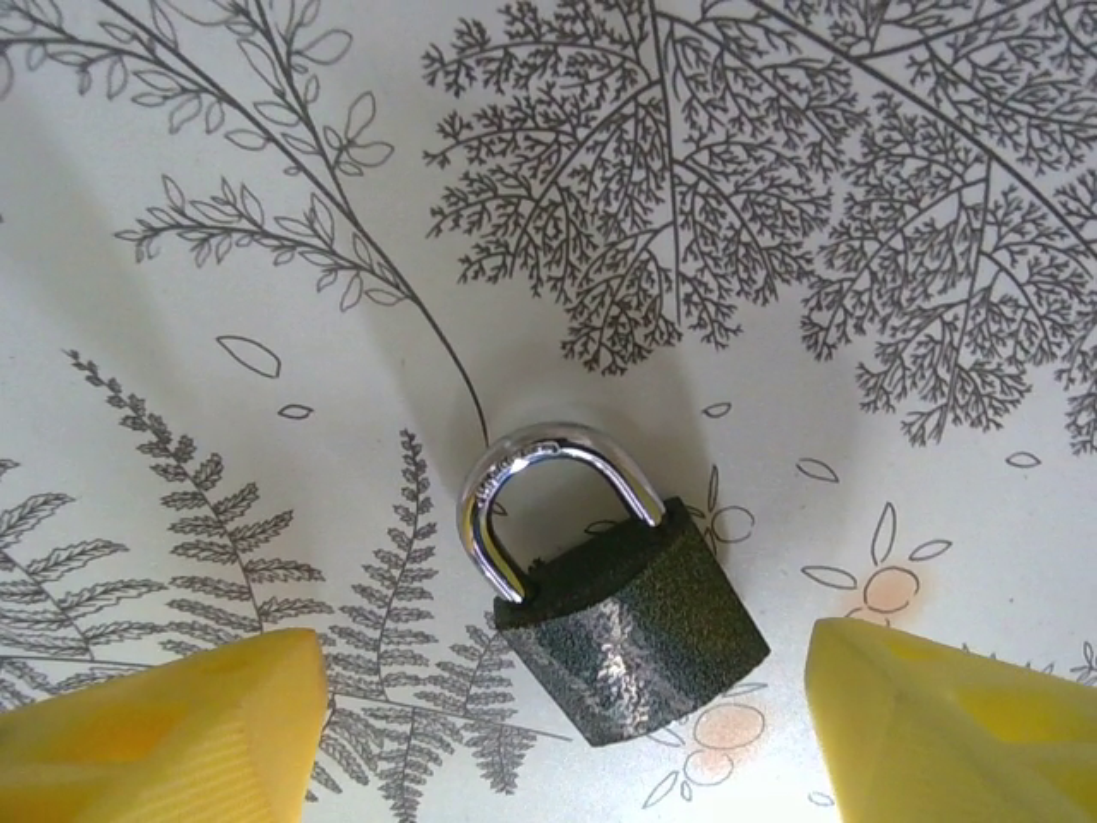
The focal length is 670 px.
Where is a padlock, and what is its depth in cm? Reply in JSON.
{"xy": [635, 630], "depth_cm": 9.2}
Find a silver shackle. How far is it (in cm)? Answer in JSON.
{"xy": [545, 441], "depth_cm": 9.2}
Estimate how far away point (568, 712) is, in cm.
10.3
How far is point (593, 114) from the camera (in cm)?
8.0
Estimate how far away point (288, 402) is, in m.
0.090
